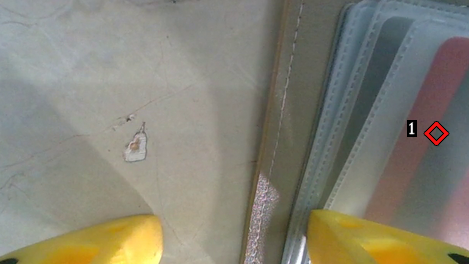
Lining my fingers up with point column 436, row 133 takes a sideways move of 6.0 centimeters right.
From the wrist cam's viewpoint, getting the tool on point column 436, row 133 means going up.
